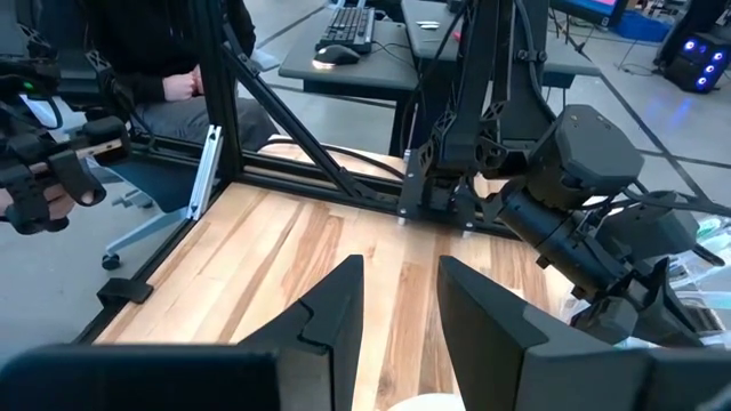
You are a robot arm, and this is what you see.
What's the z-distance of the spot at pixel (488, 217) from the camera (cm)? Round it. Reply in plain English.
Maybe 40 centimeters.
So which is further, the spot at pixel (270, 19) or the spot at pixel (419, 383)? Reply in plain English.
Farther: the spot at pixel (270, 19)
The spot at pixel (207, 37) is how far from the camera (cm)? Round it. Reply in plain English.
I'd estimate 50 centimeters.
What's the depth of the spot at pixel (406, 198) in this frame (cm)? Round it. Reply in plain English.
62 centimeters.
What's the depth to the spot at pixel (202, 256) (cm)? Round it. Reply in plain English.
I'd say 52 centimeters.
